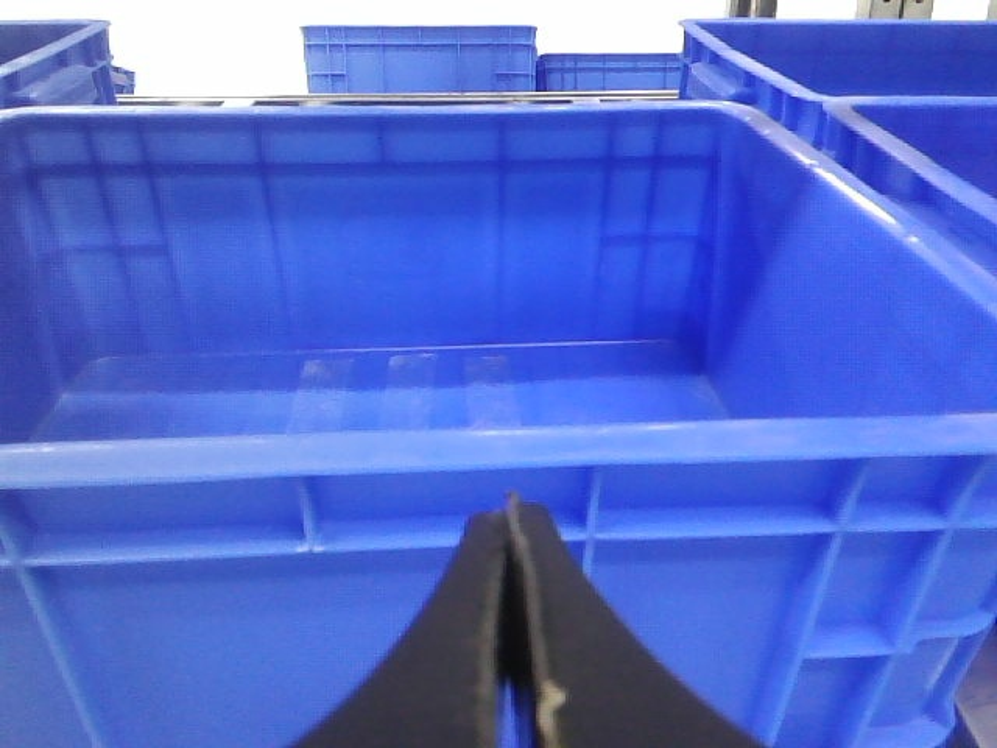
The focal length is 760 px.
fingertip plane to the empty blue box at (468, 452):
6 centimetres
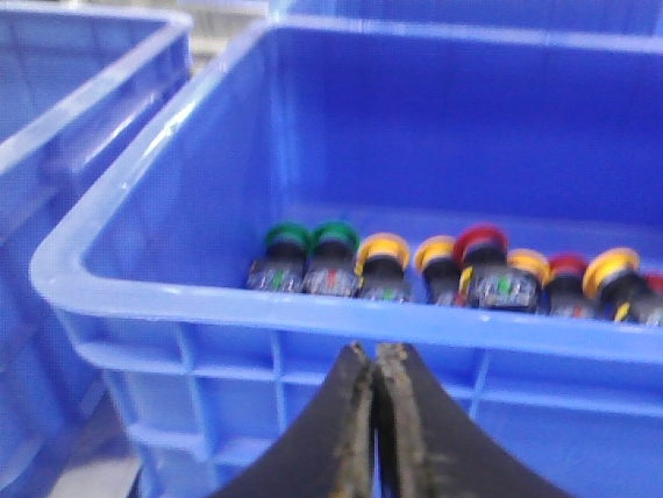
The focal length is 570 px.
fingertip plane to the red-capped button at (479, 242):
28 centimetres
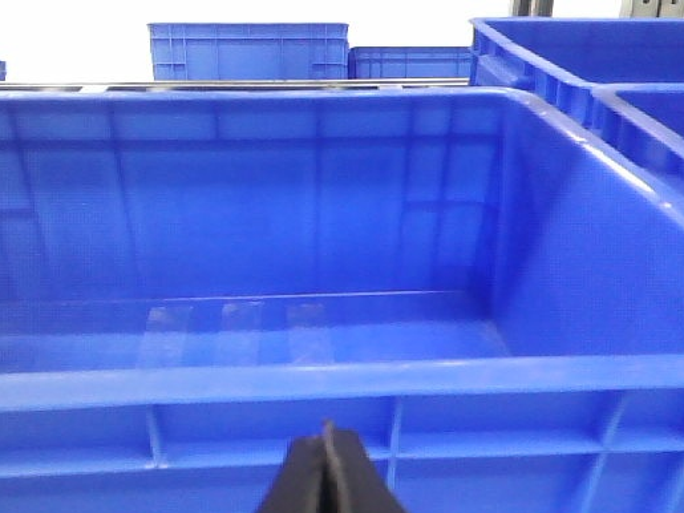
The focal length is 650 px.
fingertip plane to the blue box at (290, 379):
6 centimetres
